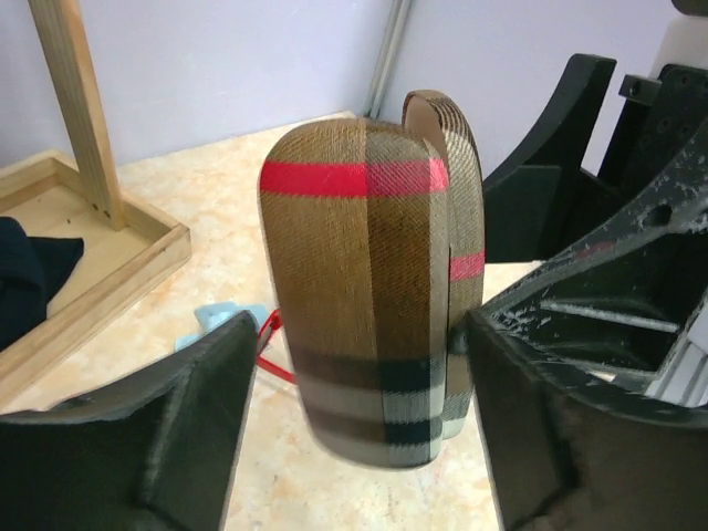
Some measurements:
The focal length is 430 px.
Prompt: left or right of the jaws: the small light blue cloth near (212,315)
Response: Should be left.

Prompt: What's the along-axis gap between the gripper tips and the small light blue cloth near (212,315)?
Response: 0.198 m along the approach axis.

Prompt: How far should the hand move laterally to line up with the plaid case near (355,188)?
Response: 0.002 m to the left.

Prompt: How far ahead along the tool axis is the plaid case near (355,188) from the TCP?
Response: Approx. 0.012 m.

